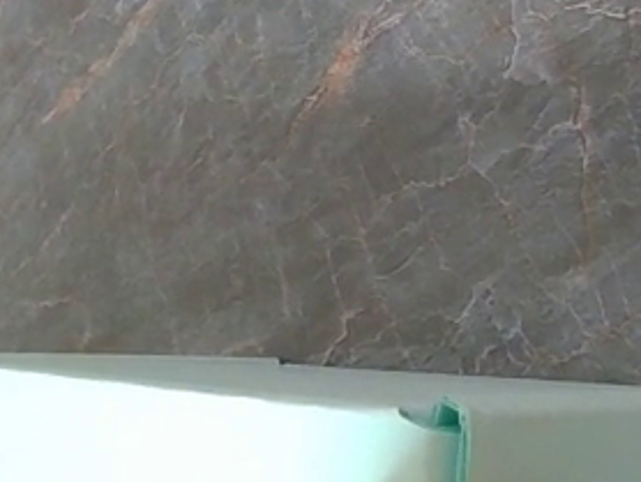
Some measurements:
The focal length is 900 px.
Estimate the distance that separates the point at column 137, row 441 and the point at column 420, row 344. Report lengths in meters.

0.10 meters

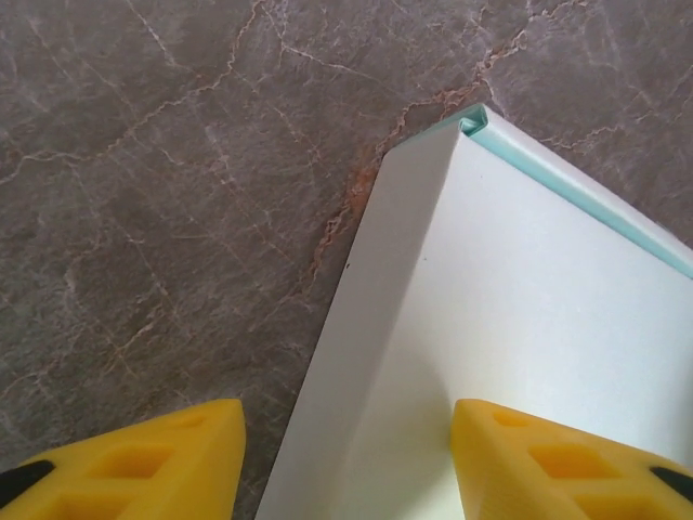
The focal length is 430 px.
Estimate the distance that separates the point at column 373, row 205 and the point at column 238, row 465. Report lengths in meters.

0.07 meters

